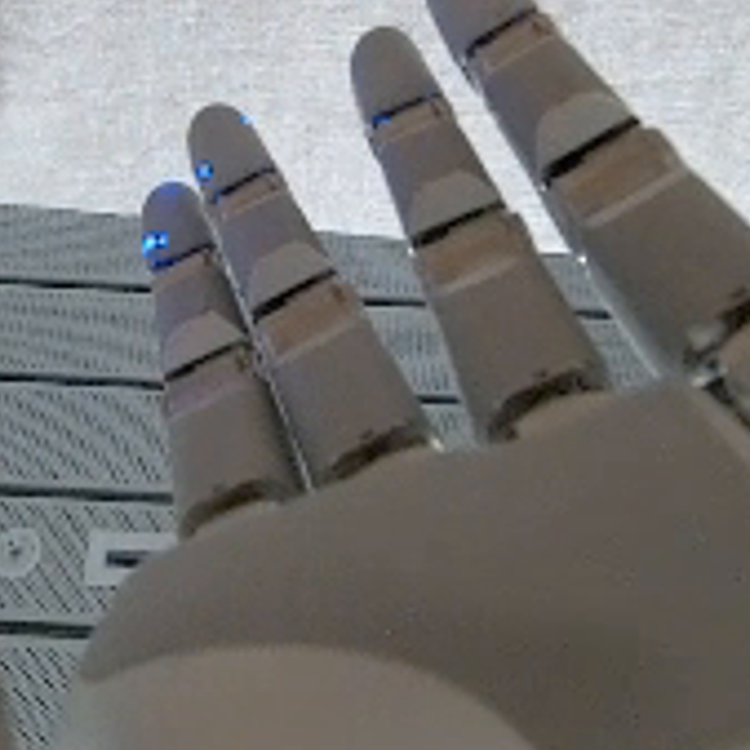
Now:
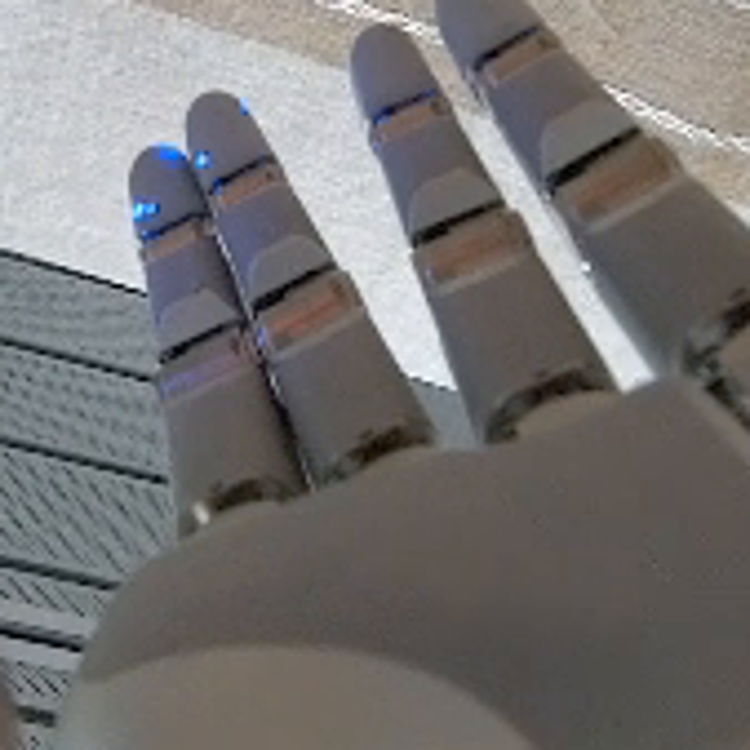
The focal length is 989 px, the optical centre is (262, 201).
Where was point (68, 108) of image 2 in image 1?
[161, 64]
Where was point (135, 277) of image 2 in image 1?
hidden
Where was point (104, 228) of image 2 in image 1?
hidden
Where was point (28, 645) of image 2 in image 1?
hidden
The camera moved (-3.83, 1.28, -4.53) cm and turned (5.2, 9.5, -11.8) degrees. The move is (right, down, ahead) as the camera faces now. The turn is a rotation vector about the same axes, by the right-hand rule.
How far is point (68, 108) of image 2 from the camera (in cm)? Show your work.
In image 1: (161, 64)
Lens distortion: small, but non-square pixels can throw off triangulation
Depth ≈ 86.8 cm
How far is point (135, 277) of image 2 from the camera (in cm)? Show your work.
In image 1: hidden, so can't triangulate
Depth ≈ 98.1 cm
